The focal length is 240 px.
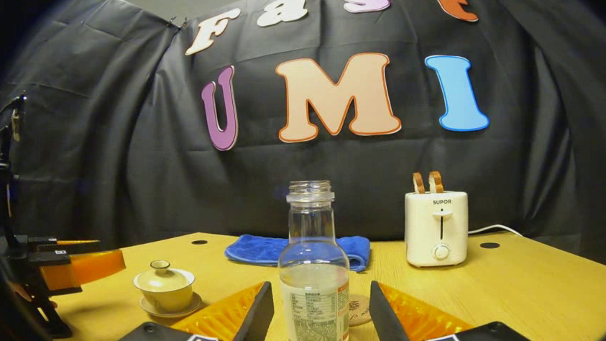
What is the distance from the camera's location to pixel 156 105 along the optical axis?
985 mm

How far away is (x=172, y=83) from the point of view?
1.02 m

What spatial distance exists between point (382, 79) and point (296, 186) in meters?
0.65

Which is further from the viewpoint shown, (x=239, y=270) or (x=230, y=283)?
(x=239, y=270)

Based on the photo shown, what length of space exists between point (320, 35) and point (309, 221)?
34.02 inches

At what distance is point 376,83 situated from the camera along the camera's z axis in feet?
2.19

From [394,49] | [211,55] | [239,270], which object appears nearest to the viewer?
[239,270]

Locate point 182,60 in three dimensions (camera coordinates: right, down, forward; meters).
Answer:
(-0.701, -0.724, 1.043)

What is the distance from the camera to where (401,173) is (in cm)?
63.1

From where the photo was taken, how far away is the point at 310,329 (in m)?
0.15

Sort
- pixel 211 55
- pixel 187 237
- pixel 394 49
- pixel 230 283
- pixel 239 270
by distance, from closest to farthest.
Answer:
pixel 230 283, pixel 239 270, pixel 394 49, pixel 187 237, pixel 211 55

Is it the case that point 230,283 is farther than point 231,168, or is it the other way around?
point 231,168

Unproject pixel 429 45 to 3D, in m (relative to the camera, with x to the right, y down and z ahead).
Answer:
(0.430, -0.520, 0.613)

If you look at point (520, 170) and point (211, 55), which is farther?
point (211, 55)

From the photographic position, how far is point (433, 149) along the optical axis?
0.60 meters

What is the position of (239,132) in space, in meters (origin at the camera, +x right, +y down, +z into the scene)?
(-0.238, -0.165, 0.828)

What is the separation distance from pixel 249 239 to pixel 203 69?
3.048ft

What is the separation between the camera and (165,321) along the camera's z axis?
0.20 m

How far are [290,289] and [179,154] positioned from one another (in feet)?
3.27

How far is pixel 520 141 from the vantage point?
1.574 ft

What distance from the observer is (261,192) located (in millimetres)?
787

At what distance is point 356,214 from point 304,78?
21.70 inches

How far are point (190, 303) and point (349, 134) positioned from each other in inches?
25.11
